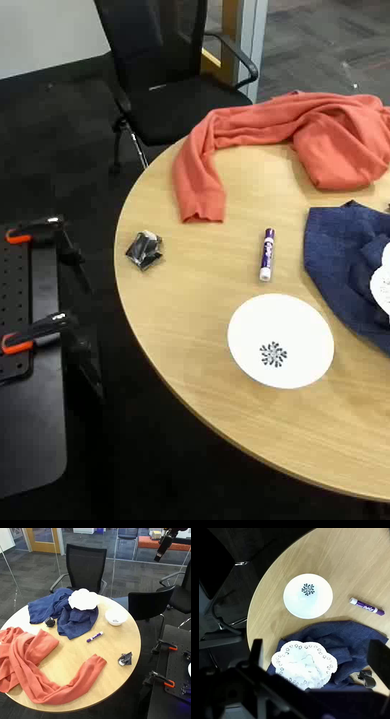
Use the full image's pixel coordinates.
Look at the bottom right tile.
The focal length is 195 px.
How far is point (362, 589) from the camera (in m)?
0.61
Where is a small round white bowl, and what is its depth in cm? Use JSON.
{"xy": [308, 606], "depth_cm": 64.3}
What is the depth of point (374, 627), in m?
0.68
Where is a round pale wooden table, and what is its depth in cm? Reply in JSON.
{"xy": [271, 594], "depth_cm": 66.2}
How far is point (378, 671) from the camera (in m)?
0.14
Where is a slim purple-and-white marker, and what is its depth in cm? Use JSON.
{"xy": [367, 606], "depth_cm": 62.1}
